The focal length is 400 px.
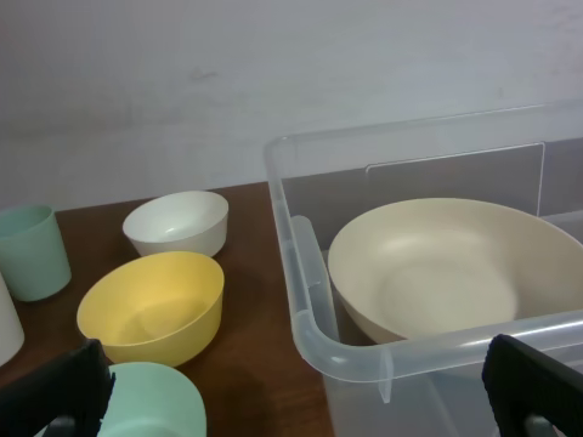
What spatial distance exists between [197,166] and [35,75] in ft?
0.795

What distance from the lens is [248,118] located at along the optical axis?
23.43 inches

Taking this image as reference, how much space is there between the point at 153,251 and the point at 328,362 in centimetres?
30.0

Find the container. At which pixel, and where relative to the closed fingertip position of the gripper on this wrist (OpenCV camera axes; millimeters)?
(398, 356), offset (42, 21, 61)

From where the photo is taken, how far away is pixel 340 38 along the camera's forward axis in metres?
0.556

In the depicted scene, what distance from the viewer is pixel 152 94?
1.848 feet

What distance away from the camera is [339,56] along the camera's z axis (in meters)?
0.567

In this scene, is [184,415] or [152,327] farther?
[152,327]

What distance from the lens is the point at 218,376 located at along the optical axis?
0.305 meters

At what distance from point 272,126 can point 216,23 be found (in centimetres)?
16.0

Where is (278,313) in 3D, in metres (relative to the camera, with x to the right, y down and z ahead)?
(-0.011, 0.087, 0.362)

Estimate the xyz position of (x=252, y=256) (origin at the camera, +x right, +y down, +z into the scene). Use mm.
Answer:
(-44, 43, 449)

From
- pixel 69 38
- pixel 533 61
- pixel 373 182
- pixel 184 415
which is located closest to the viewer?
pixel 184 415

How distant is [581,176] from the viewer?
42.3cm

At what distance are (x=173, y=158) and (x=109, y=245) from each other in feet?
0.555

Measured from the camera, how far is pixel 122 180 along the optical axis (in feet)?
2.027

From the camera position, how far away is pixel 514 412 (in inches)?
3.27

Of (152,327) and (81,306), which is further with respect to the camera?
(152,327)
